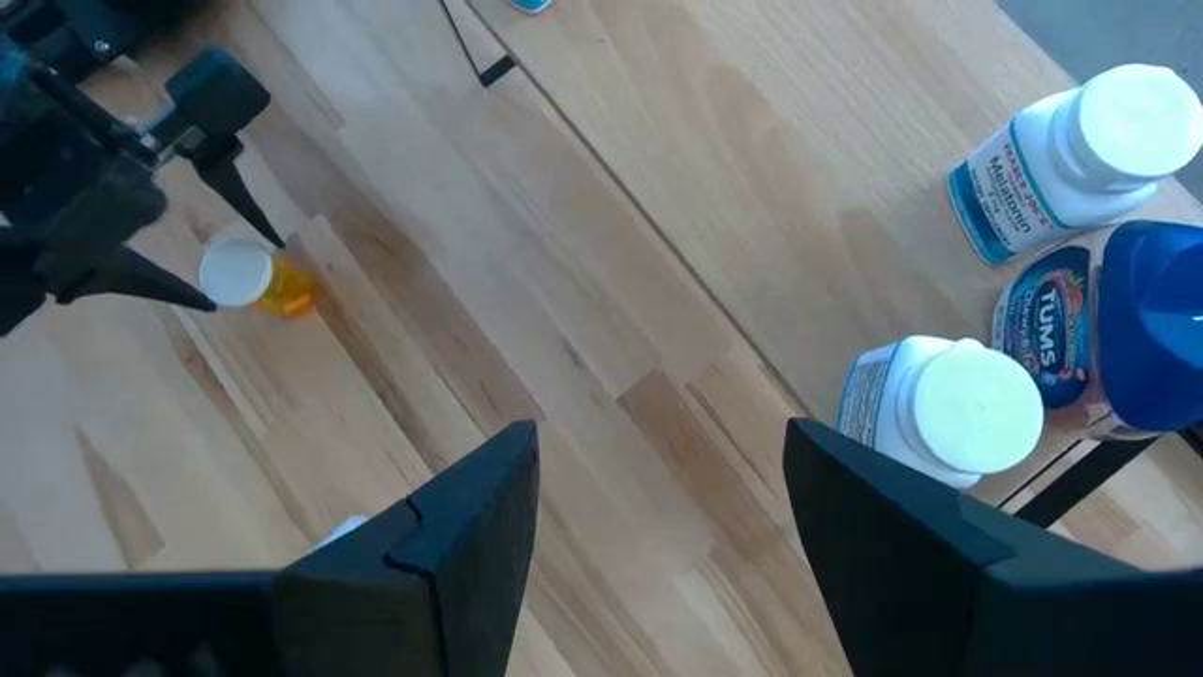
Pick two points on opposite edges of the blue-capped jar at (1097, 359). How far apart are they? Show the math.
Actual size ≈ 6.9 cm
Edges: (1097, 237), (1097, 437)
Apparent size = 437 - 237 = 200 px
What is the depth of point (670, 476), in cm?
41.9
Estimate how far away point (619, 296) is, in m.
0.44
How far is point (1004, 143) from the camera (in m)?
0.23
